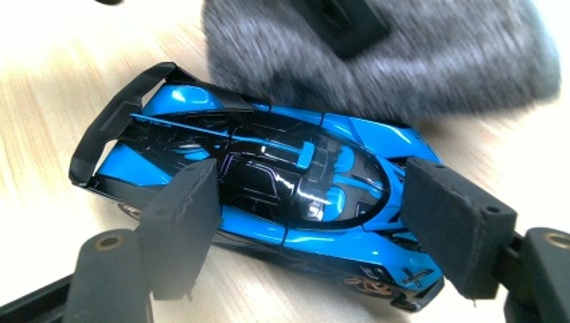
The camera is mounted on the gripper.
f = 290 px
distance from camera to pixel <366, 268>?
9.1 cm

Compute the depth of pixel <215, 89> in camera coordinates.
13.3 cm

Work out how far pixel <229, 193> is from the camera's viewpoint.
10.4 cm

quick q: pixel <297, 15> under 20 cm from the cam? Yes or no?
yes

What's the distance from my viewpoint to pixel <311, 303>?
10.8 cm

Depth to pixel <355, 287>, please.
10.3 cm

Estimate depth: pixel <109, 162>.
11.3 cm

